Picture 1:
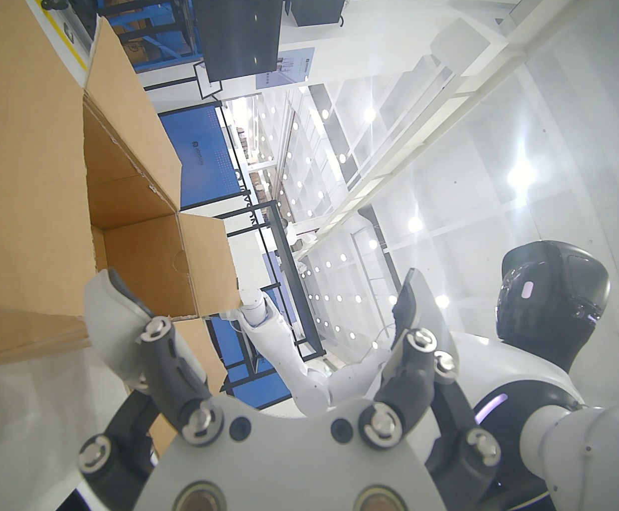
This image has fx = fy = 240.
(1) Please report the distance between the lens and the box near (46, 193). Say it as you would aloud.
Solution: Twelve centimetres
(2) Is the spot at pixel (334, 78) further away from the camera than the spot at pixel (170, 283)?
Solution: Yes
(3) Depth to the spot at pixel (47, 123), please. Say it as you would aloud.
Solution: Fourteen centimetres
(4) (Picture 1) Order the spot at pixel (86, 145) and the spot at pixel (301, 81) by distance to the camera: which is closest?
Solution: The spot at pixel (86, 145)
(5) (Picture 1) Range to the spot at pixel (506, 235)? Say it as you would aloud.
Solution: Four hundred seventy-four centimetres
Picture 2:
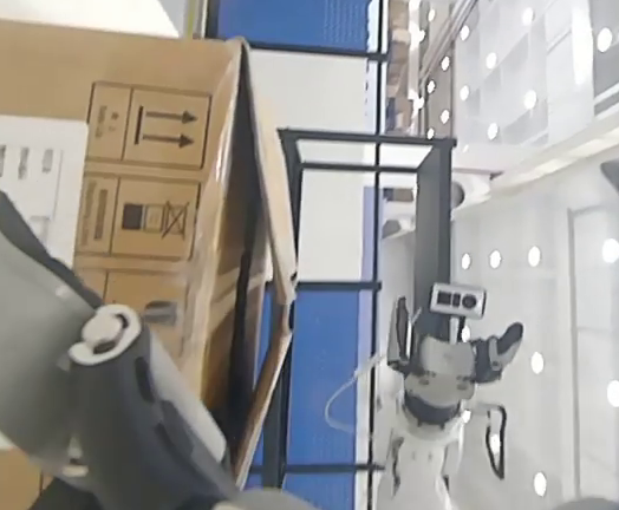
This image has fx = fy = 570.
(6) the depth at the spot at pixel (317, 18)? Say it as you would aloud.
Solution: Three hundred thirty-six centimetres
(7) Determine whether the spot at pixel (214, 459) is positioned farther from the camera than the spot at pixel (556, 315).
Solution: No
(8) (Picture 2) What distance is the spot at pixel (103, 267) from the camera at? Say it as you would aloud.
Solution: Twenty-three centimetres
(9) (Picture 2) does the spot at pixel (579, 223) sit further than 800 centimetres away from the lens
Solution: No
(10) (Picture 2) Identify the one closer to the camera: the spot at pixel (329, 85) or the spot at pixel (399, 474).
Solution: The spot at pixel (399, 474)
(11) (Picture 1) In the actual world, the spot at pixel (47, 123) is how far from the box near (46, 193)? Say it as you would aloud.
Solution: Six centimetres
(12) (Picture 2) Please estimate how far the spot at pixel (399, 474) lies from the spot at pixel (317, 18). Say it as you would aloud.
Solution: Three hundred twenty centimetres
